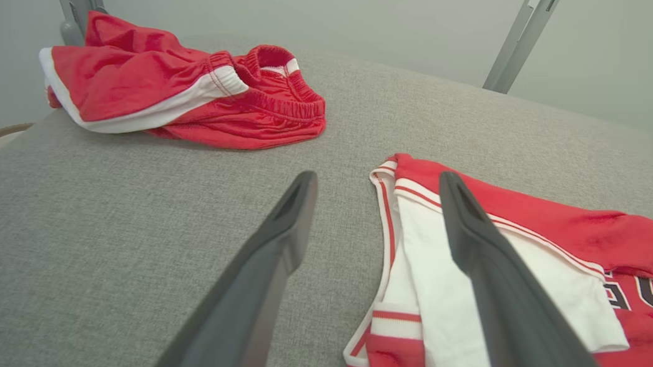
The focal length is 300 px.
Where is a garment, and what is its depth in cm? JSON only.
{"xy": [131, 82], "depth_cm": 23.0}
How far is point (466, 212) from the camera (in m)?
0.085
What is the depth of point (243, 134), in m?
0.253
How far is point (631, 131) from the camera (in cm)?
50.3
